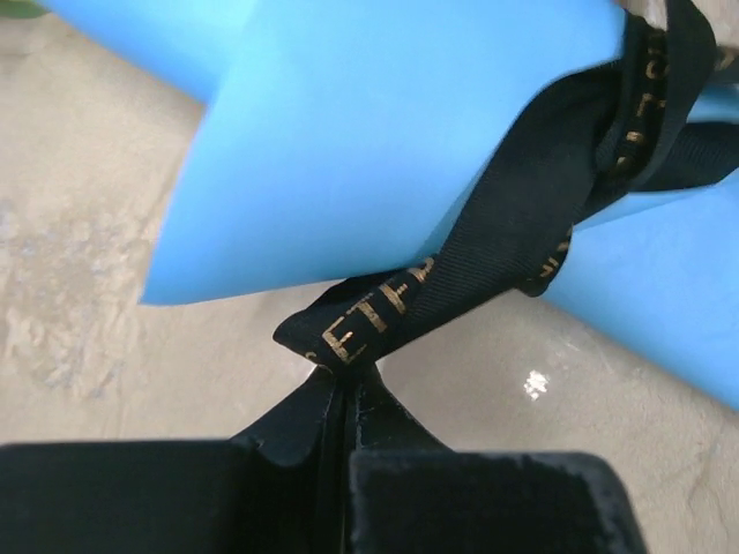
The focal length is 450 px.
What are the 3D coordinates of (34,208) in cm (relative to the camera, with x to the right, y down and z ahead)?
(-16.3, -3.5, 21.2)

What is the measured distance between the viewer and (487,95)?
111 millimetres

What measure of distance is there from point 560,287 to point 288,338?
0.08 m

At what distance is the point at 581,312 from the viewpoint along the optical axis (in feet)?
0.45

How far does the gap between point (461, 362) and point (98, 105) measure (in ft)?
0.64

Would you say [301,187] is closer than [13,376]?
Yes

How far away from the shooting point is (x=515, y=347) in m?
0.17

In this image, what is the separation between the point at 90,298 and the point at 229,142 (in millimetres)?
143

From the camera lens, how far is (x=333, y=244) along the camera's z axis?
123 mm

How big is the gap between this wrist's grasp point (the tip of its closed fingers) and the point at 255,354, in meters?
0.06

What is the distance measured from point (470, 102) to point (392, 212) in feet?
0.11

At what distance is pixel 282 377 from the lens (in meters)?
0.19

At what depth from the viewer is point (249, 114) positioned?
0.11 m

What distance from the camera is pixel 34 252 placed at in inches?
8.43

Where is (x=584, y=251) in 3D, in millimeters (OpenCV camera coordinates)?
(59, -8, 127)

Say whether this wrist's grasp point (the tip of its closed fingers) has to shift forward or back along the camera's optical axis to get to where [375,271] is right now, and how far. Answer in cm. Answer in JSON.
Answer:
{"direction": "back", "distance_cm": 1.9}

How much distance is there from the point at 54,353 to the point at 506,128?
229 mm

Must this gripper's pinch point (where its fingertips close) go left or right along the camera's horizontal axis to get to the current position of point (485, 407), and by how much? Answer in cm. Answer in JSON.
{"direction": "right", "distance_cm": 5.0}

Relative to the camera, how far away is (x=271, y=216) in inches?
4.69

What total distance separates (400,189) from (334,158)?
1.9 centimetres

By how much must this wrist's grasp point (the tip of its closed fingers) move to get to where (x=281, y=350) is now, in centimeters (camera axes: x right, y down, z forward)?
(-3.2, 0.5, 4.2)

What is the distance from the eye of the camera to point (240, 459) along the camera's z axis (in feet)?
0.12

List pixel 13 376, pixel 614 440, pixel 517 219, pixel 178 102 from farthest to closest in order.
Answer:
pixel 13 376, pixel 178 102, pixel 614 440, pixel 517 219

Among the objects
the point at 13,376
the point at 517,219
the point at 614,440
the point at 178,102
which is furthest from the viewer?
the point at 13,376

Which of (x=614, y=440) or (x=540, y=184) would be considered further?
(x=614, y=440)

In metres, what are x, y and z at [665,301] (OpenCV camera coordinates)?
(0.084, 0.006, 0.129)

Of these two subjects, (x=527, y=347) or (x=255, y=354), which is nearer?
(x=527, y=347)
